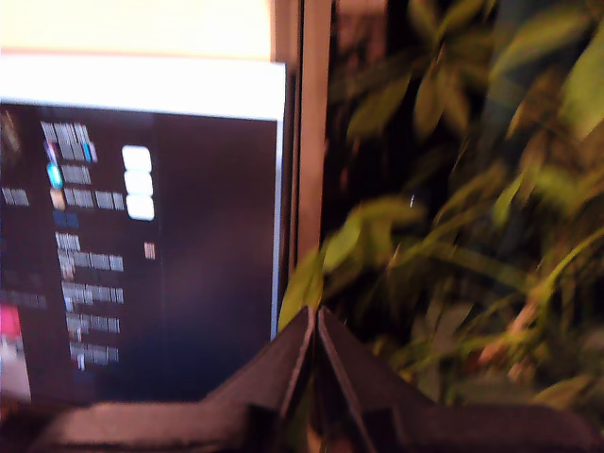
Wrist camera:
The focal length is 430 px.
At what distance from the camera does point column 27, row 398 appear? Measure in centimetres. 41.9 cm.
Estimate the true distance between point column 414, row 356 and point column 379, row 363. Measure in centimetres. 27.7 cm.
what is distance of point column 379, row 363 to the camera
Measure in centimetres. 9.4 cm.
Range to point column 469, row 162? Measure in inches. 15.4 in.
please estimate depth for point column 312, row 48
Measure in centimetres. 31.0 cm.
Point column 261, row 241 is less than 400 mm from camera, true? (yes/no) Yes.
